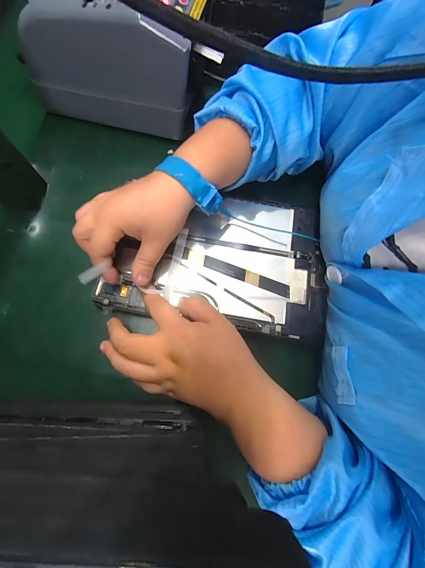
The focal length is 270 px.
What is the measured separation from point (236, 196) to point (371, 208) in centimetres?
14.6

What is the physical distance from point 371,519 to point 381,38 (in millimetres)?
333

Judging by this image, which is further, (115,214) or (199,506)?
(115,214)

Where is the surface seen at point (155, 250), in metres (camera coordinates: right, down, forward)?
(-0.053, -0.031, 0.237)

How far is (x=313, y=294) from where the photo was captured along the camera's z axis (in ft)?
0.932

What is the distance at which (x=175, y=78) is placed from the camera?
26.4cm

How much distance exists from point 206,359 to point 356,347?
112mm

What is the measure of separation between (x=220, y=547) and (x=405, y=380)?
0.159m

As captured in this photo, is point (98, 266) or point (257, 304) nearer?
point (98, 266)

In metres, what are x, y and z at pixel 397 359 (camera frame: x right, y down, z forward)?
(0.116, 0.047, 0.183)

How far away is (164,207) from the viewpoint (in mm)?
228

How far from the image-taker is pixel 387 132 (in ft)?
0.662

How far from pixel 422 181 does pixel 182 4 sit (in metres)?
0.264

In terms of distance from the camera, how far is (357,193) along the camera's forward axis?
0.726 ft

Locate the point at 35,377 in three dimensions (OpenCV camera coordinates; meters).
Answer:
(-0.185, 0.097, 0.271)

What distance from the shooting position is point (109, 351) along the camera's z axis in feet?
0.806

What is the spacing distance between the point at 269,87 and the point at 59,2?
21.0 cm

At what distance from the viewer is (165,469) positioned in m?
0.115

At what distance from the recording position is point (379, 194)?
0.637 feet

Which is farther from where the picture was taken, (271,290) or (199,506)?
(271,290)

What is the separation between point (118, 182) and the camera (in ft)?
1.123

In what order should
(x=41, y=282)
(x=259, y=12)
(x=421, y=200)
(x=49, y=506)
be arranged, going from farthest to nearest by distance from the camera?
(x=259, y=12) → (x=41, y=282) → (x=421, y=200) → (x=49, y=506)

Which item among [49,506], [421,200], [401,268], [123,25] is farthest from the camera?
[123,25]
